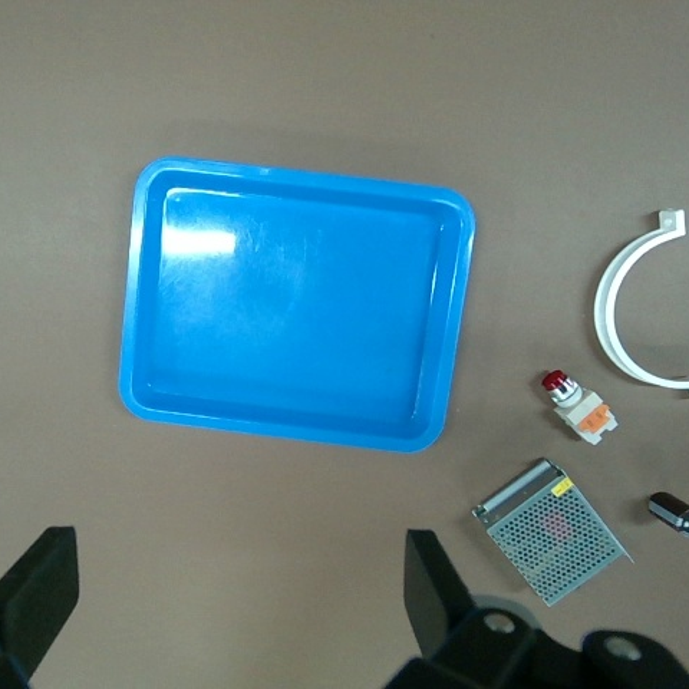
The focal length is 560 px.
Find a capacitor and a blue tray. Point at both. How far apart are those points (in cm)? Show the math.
Capacitor: pixel (678, 513), depth ≈ 55.6 cm
Blue tray: pixel (293, 316), depth ≈ 58.3 cm
Offset across the image ≈ 43.6 cm
Depth offset = 58.3 - 55.6 = 2.7 cm
Total distance = √(offset across the image² + depth offset²) = √(43.6² + 2.7²) = 43.7 cm
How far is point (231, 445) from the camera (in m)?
0.602
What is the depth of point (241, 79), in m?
0.556
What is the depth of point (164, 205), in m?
0.570
